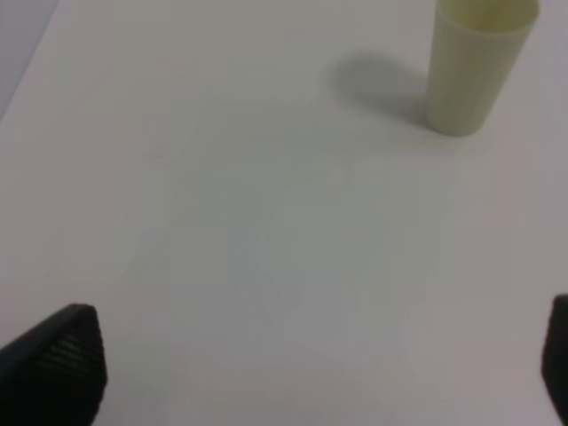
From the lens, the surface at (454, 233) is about 40 centimetres away.
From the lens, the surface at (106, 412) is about 32 centimetres away.
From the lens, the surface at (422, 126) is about 47 centimetres away.
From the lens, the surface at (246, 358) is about 34 centimetres away.
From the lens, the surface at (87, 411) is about 12 centimetres away.
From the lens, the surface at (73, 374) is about 11 centimetres away.
